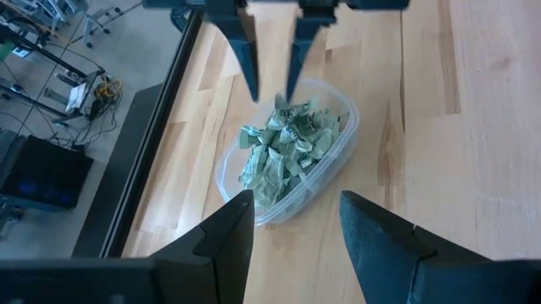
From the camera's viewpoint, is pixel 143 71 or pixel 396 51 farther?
pixel 143 71

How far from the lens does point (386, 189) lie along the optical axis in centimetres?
23.4

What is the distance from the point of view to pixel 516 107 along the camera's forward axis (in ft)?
0.684

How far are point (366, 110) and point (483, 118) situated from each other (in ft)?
0.314

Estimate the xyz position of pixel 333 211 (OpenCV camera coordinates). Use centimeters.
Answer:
(5.5, 5.2, 25.0)

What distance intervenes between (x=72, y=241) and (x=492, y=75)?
2464 millimetres

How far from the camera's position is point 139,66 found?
8.423ft

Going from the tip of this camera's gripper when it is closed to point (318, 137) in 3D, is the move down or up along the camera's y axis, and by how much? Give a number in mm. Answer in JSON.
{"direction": "up", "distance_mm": 35}

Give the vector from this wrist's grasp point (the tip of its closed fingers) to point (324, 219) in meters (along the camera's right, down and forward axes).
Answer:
(0.037, 0.040, 0.142)

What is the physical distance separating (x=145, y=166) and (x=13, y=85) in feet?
14.307

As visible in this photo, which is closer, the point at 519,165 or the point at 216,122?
the point at 519,165

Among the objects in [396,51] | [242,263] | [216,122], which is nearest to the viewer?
[242,263]

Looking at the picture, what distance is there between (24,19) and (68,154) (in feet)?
6.552

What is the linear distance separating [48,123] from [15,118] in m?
0.809

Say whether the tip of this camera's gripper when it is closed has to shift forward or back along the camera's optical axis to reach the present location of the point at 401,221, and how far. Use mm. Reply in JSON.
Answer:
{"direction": "back", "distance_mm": 32}

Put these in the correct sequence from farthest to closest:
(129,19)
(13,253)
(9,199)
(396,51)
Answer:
1. (129,19)
2. (13,253)
3. (9,199)
4. (396,51)

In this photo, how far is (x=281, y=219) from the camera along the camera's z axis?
24.7 centimetres

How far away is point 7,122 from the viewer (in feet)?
10.197

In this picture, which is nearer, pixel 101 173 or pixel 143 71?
pixel 101 173

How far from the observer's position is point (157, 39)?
8.605 ft

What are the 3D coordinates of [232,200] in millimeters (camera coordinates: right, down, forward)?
(-14, 16, 96)

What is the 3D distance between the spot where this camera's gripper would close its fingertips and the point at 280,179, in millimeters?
134

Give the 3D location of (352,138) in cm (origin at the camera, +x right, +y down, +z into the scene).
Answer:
(7.0, -1.4, 23.9)

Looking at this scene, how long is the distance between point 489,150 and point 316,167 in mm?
131

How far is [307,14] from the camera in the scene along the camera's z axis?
0.609 feet

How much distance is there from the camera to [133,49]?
2813mm

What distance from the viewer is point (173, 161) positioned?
400 mm
